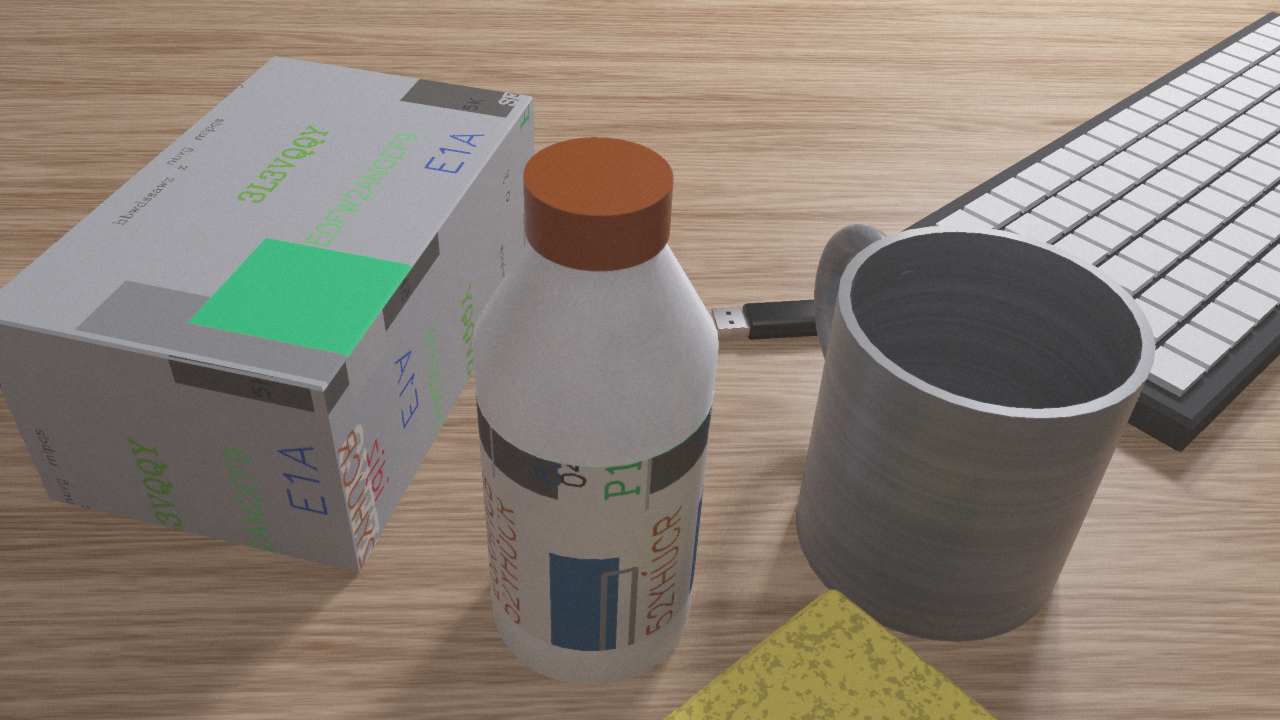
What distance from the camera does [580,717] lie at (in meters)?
0.282

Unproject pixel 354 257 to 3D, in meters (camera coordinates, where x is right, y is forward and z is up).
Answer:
(-0.079, 0.310, 0.029)

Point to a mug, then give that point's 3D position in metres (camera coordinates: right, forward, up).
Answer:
(941,465), at (0.072, 0.265, -0.025)

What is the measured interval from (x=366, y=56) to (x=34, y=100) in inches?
6.02

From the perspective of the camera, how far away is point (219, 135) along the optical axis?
0.358m

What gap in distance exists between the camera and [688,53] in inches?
22.76

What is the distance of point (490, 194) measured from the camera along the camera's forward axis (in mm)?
362

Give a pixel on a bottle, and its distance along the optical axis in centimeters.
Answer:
(594, 418), 22.8 centimeters

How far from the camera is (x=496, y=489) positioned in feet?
0.845

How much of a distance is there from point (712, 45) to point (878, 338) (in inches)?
12.13

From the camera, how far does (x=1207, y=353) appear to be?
0.377 m

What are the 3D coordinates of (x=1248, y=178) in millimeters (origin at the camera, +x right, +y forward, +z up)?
(256, 469, 76)

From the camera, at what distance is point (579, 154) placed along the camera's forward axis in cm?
22.8

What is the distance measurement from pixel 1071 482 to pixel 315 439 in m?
0.187

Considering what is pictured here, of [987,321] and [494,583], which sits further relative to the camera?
[987,321]

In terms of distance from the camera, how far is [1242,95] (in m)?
0.527

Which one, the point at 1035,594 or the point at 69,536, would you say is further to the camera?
the point at 69,536

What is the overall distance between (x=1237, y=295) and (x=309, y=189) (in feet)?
1.065

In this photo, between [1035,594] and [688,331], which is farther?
[1035,594]
